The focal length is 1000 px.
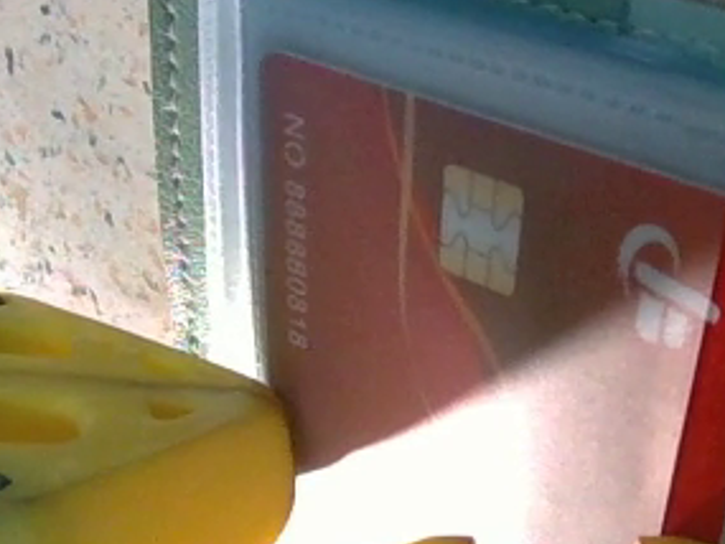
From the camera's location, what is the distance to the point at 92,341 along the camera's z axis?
0.387ft

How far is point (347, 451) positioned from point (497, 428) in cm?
2.4

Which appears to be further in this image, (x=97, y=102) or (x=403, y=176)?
(x=97, y=102)

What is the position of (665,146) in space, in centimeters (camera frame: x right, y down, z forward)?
(2.3, -1.0, 7.3)

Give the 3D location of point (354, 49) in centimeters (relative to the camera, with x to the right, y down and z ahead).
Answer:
(-0.1, -2.1, 9.3)

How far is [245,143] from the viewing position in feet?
0.36

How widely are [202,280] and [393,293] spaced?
3.9 centimetres

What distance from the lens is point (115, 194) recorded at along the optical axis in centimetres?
15.4

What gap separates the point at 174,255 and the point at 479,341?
0.06 m

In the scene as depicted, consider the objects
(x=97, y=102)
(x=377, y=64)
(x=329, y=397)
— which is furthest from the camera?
(x=97, y=102)

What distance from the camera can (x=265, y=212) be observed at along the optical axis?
10.9cm

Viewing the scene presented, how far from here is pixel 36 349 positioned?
0.12m

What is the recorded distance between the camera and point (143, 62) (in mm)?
138

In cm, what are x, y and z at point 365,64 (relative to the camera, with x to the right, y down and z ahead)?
(0.0, -1.9, 9.2)

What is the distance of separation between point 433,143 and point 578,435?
1.16 inches

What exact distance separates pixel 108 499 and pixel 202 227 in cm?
4.4

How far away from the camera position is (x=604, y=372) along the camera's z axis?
0.08 m

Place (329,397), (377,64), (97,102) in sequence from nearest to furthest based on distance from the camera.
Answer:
(377,64) < (329,397) < (97,102)

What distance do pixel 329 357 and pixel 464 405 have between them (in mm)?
18

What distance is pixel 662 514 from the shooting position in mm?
86

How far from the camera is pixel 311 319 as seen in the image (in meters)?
0.11

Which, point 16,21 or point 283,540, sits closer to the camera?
point 283,540

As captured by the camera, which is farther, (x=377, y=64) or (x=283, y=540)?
(x=283, y=540)
